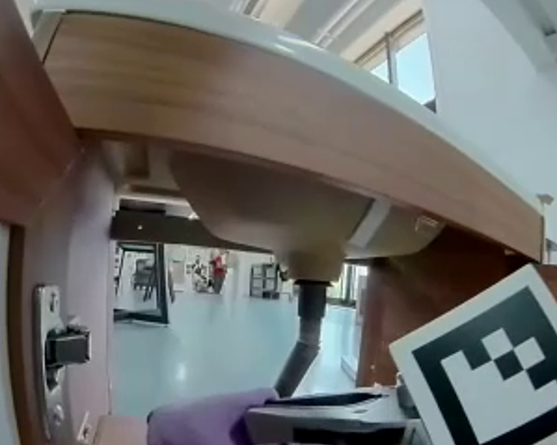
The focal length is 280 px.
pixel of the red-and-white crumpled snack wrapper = not visible
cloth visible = yep
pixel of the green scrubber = no green scrubber in view
